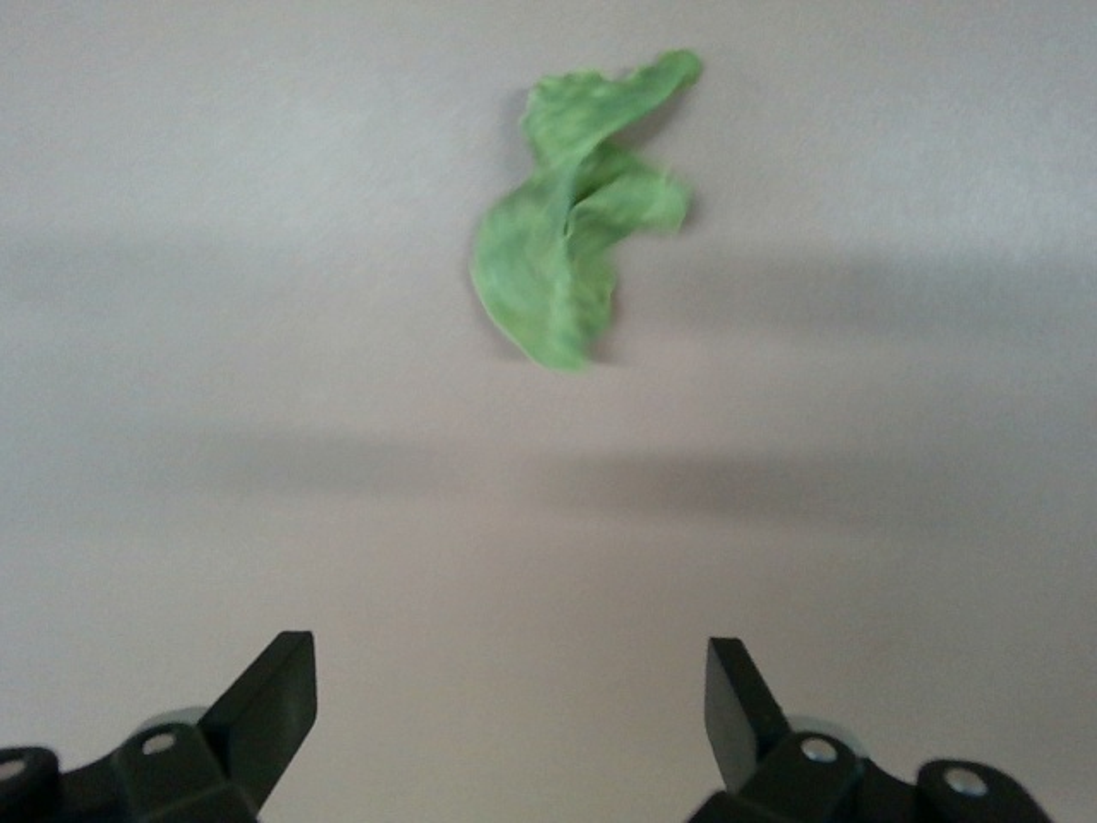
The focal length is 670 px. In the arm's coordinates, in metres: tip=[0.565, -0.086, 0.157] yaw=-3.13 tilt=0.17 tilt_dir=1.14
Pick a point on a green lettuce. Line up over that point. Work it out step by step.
Green lettuce: pixel (542, 270)
Where the gripper would land: (557, 464)
Offset right in the picture ≈ -0.004 m
Offset up in the picture ≈ 0.093 m
Picture right, in the arm's axes = (cos(yaw), sin(yaw)) = (cos(-3.13), sin(-3.13)) = (-1.000, -0.012)
Picture up, in the arm's axes = (-sin(yaw), cos(yaw)) = (0.012, -1.000)
Move = offset right × picture right + offset up × picture up = -0.004 × (-1.000, -0.012) + 0.093 × (0.012, -1.000) = (0.005, -0.093) m
New position = tip + move = (0.565, -0.086) + (0.005, -0.093) = (0.570, -0.179) m
Length of the move = √(0.005² + (-0.093)²) = 0.093 m
Lined up before moving (within 0.02 m)? 0.093 ≥ 0.02, so no
